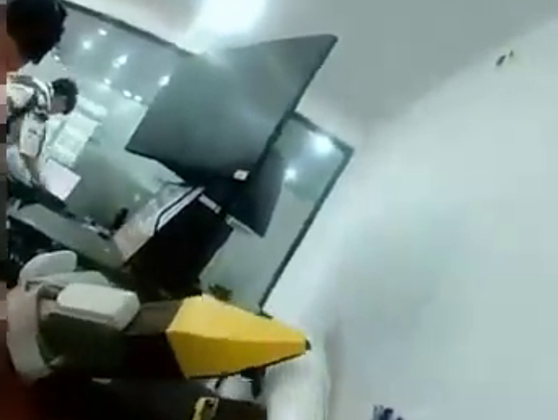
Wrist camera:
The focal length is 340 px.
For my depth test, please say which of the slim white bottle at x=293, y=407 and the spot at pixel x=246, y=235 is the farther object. spot at pixel x=246, y=235
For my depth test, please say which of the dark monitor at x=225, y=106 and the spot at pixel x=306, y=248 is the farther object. spot at pixel x=306, y=248
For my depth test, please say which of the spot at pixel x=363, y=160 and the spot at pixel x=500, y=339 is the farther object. spot at pixel x=363, y=160
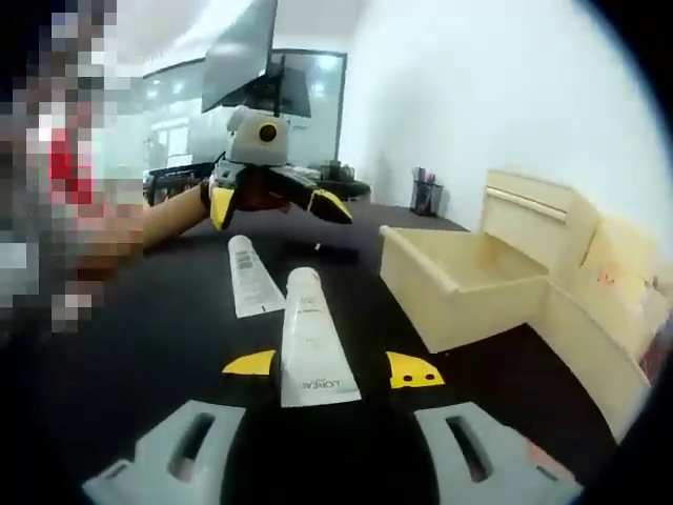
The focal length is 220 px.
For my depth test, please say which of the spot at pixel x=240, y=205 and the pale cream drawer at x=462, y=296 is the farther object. spot at pixel x=240, y=205
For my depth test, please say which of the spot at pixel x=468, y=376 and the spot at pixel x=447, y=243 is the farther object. spot at pixel x=447, y=243
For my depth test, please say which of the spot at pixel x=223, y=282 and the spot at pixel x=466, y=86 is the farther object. spot at pixel x=466, y=86
